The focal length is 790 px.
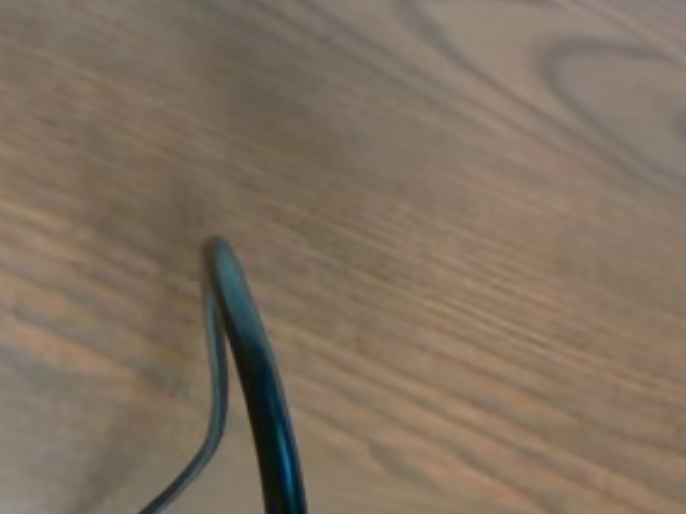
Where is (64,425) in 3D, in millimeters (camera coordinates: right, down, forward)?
(-116, 70, 315)

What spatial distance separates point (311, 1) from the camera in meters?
0.412

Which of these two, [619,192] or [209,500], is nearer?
[209,500]

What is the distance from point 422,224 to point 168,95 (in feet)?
0.455

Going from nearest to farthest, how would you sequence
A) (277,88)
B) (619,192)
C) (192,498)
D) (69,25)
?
(192,498)
(69,25)
(277,88)
(619,192)

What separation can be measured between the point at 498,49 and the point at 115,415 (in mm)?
285

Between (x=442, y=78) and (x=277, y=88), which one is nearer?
(x=277, y=88)

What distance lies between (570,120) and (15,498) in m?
0.347

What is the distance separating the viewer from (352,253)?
38.5 centimetres

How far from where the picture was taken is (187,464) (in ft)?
1.081

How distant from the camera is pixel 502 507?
381 mm

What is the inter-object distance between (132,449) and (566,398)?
0.730ft

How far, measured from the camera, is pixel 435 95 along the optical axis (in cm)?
42.7

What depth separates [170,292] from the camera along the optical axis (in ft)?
1.137

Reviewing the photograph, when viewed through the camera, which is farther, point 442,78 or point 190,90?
point 442,78

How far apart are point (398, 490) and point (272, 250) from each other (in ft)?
0.416

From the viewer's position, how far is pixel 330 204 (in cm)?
38.7

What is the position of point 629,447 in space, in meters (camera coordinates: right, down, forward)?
(0.151, 0.101, 0.418)

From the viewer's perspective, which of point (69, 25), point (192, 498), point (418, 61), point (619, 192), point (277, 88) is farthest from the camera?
point (619, 192)

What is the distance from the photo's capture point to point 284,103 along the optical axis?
0.392 metres

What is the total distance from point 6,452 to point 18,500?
20 millimetres

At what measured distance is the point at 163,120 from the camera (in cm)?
36.6

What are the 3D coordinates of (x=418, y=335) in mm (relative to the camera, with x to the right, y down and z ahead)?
(36, 39, 387)
